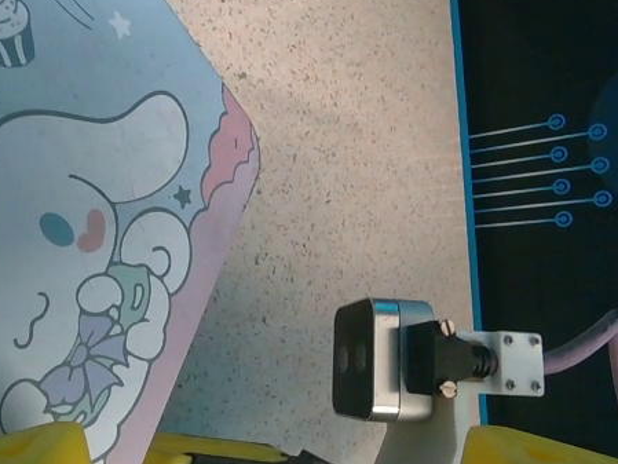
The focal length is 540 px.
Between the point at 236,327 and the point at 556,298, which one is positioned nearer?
the point at 236,327

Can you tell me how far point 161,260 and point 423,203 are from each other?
15.93 inches

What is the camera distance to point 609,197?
61.0 centimetres

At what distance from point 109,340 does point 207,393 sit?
138 mm

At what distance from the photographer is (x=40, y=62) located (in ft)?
0.340

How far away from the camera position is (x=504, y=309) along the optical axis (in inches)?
26.16

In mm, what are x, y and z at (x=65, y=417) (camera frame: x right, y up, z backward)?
(-48, -37, -101)

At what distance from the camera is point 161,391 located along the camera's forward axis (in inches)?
4.77

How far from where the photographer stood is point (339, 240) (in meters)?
0.360

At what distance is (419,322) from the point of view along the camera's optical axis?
180mm

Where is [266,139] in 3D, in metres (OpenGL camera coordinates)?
(-0.024, 0.051, -0.297)

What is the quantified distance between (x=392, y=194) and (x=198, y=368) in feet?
0.838

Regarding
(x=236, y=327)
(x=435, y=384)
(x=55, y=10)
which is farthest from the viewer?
(x=236, y=327)

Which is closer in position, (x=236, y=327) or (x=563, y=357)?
(x=563, y=357)

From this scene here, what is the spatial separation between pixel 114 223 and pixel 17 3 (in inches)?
1.85

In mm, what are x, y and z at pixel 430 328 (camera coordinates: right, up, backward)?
(38, -31, -173)

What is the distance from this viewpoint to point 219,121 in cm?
14.6

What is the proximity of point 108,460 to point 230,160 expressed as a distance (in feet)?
0.267

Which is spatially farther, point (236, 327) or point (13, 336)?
point (236, 327)

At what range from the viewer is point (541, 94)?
64.6 cm

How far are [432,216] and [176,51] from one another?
417mm

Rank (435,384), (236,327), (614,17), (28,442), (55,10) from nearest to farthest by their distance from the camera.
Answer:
(28,442), (55,10), (435,384), (236,327), (614,17)

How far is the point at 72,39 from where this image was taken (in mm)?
110
